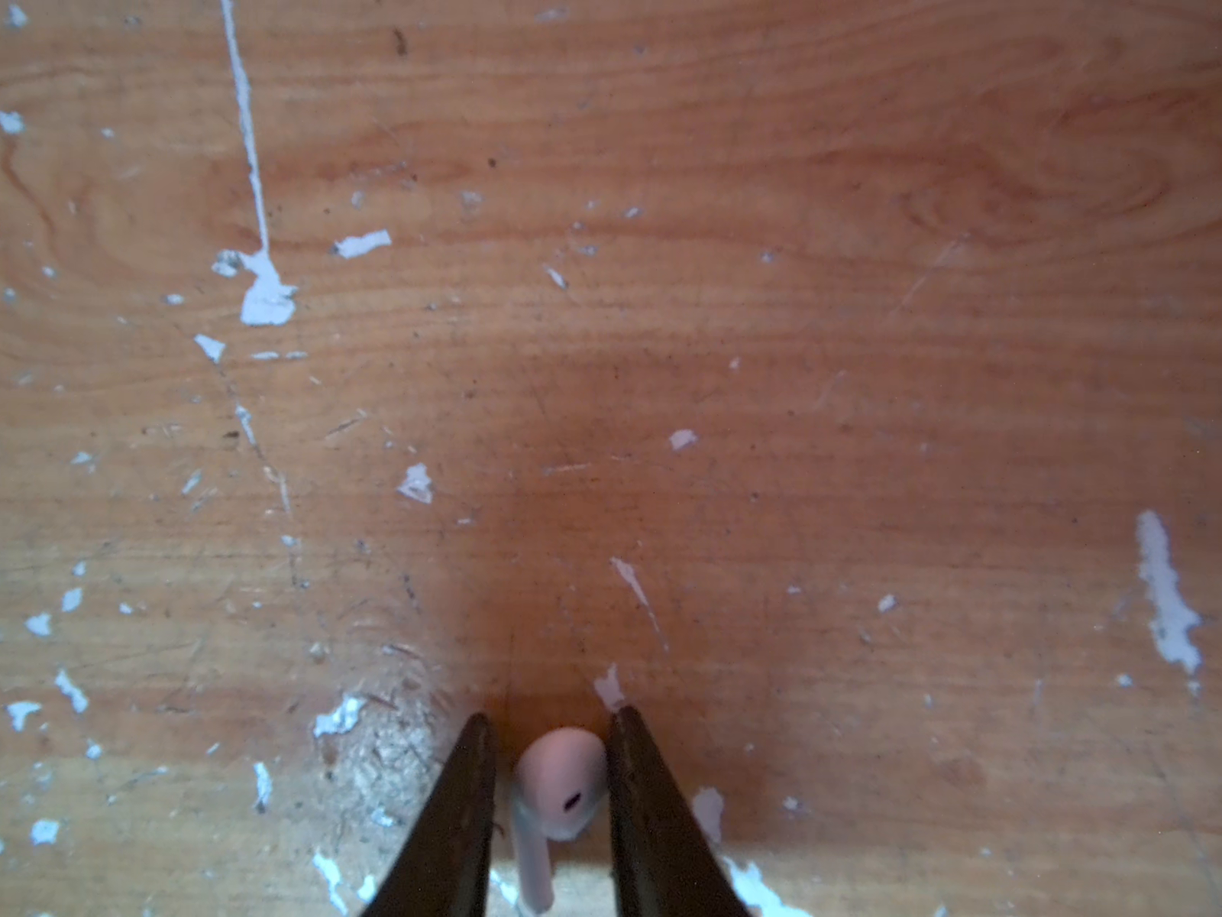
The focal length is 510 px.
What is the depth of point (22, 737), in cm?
10.3
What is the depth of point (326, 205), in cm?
9.7
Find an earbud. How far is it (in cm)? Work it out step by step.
Position in the image: (563, 762)
Edge pixels: (517, 869), (584, 730)
Span in pixels = √((584 - 517)² + (869 - 730)²) = 154 px
True span ≈ 2.8 cm
Distance = focal length × true span / span in pixels = 510 × 2.8 / 154 = 9.3 cm
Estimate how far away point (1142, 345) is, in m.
0.093
